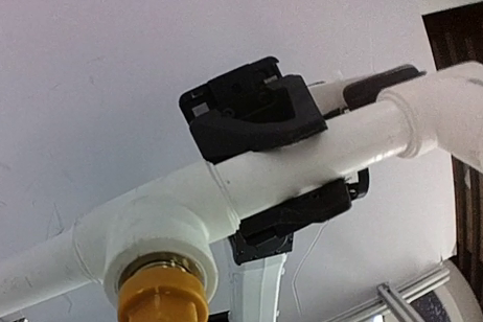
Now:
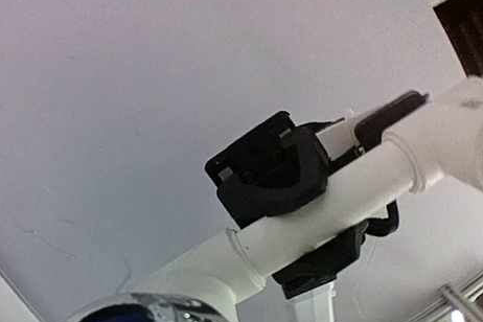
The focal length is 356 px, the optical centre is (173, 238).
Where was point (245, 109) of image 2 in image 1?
[209, 72]
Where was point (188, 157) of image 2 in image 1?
[141, 113]
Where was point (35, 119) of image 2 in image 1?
out of view
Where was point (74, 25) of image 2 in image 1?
out of view
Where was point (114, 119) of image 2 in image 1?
[69, 62]
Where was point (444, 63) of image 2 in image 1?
[421, 68]
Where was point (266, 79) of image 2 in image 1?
[237, 47]
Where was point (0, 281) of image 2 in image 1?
out of view
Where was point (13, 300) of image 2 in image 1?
out of view
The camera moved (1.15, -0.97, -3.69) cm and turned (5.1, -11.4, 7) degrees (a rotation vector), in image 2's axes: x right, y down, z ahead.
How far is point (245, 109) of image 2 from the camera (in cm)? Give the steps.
Match in image 1: (209, 72)
Lens distortion: too large to triangulate
Estimated depth ≈ 53.4 cm
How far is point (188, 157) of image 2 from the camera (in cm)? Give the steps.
Match in image 1: (141, 113)
Lens distortion: too large to triangulate
Estimated depth ≈ 57.5 cm
